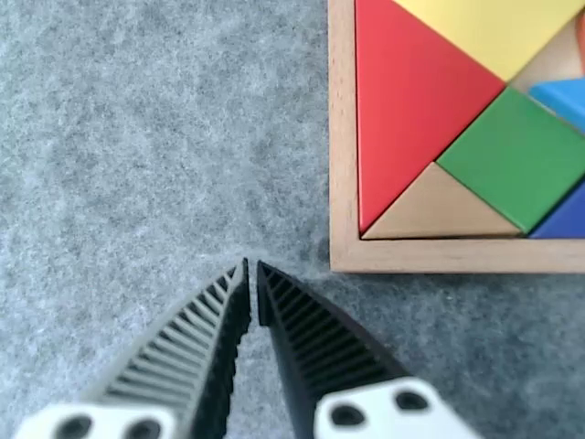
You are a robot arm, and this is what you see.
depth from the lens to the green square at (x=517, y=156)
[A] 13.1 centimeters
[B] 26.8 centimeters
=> [A] 13.1 centimeters
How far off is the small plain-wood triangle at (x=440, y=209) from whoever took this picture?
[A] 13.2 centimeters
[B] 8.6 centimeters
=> [A] 13.2 centimeters
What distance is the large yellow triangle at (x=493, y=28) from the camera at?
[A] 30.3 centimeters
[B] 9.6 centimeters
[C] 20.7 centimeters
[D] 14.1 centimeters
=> [D] 14.1 centimeters
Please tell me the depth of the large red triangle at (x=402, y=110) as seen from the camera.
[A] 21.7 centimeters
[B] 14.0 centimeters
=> [B] 14.0 centimeters
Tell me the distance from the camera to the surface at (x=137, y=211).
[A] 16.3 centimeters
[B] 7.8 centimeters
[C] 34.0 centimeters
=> [A] 16.3 centimeters
